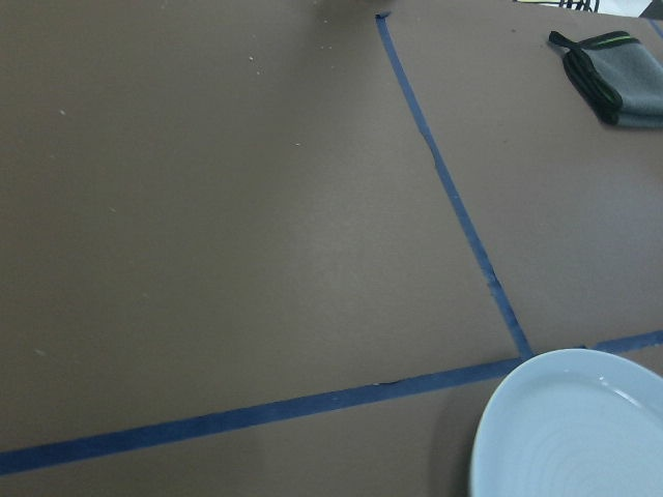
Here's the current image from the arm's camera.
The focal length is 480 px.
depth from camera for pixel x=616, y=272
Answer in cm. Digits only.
36.7
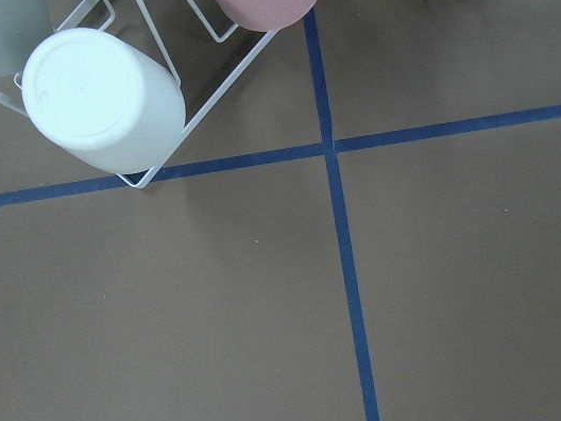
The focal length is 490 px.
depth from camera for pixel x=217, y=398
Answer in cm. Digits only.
38.4
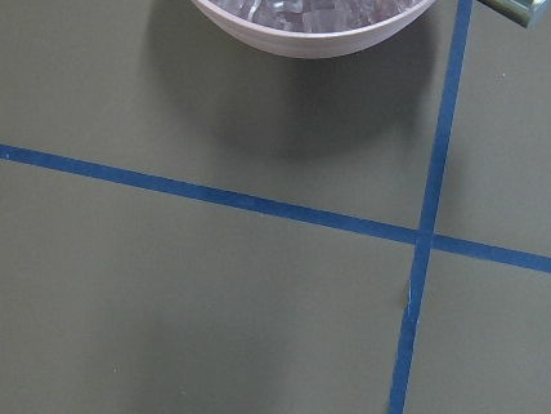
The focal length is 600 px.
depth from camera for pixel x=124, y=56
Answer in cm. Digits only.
41.9
